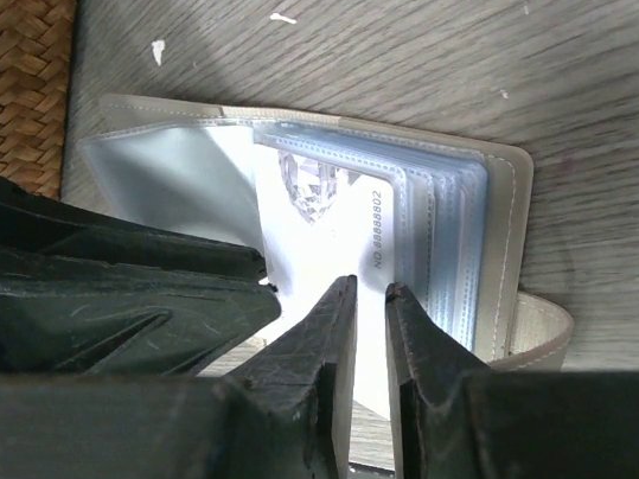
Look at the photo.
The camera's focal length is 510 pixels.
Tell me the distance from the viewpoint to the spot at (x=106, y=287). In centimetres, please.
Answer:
Approx. 14.9 centimetres
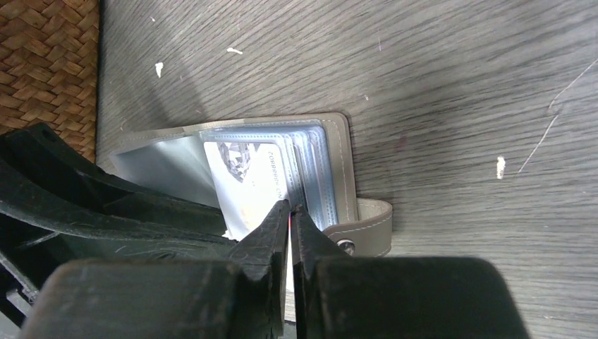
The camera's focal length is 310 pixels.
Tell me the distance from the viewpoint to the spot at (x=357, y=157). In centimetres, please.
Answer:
Approx. 13.6 centimetres
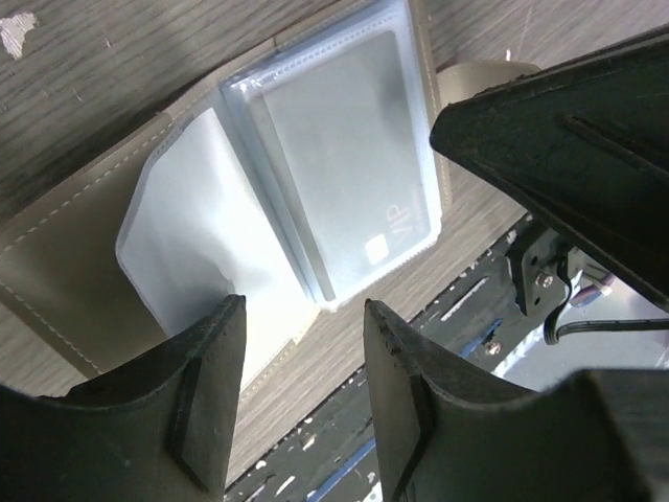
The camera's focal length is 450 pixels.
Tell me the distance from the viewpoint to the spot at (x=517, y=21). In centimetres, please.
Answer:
Approx. 19.7 centimetres
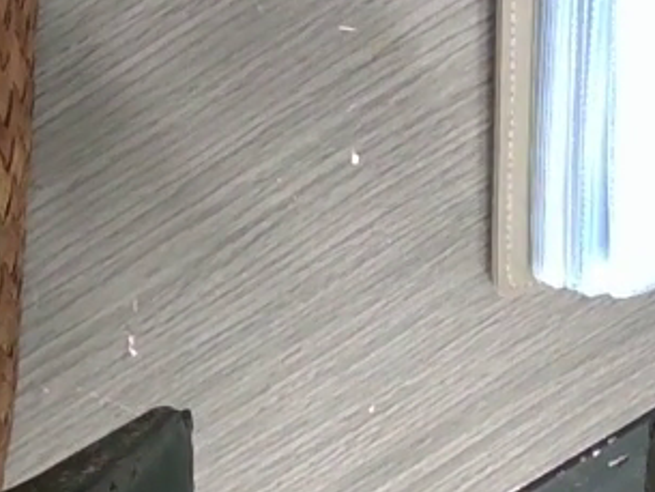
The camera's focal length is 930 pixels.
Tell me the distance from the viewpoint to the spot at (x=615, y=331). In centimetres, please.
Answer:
Approx. 28.1 centimetres
